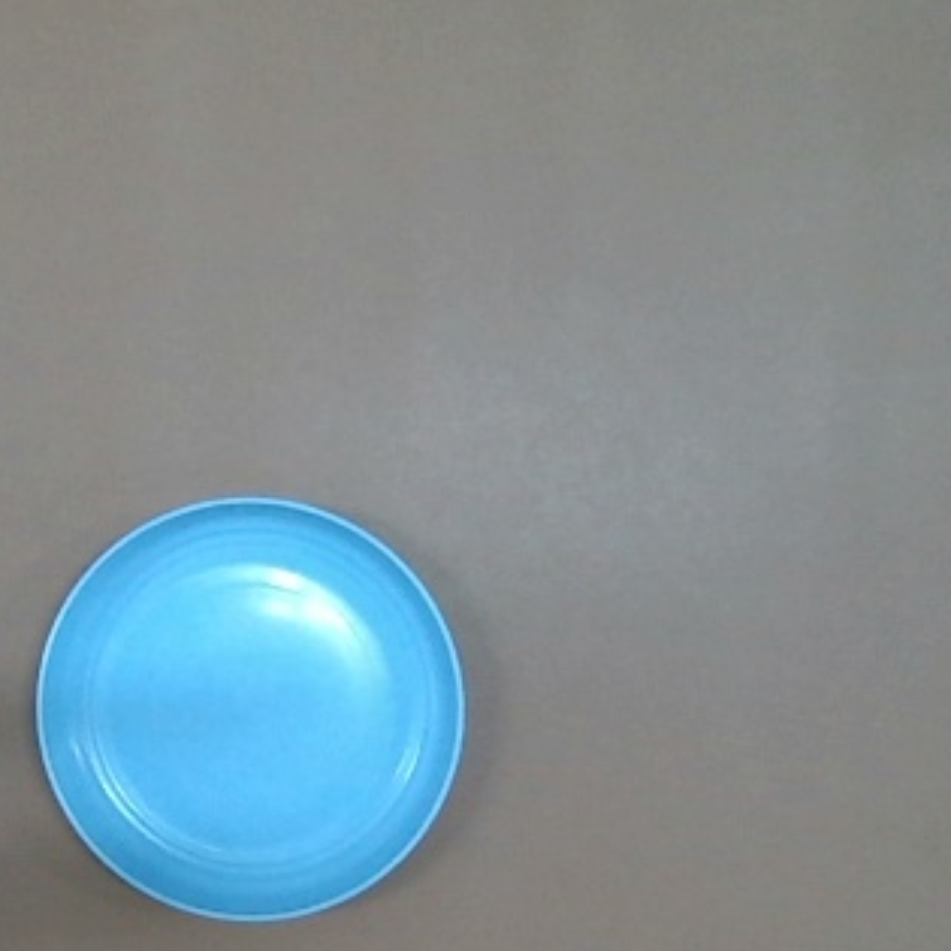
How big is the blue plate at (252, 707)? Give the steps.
True span ≈ 19.8 cm
Opposite edges: (37, 710), (463, 710)
Apparent span = 463 - 37 = 426 px
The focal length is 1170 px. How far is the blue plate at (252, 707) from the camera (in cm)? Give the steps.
Distance = focal length · true span / apparent span = 1170 · 19.8 / 426 = 54.4 cm
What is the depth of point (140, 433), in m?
0.557
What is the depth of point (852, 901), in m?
0.562
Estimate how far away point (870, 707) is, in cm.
55.5
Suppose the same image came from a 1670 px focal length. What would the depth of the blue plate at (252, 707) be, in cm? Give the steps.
Distance = focal length · true span / apparent span = 1670 · 19.8 / 426 = 77.6 cm
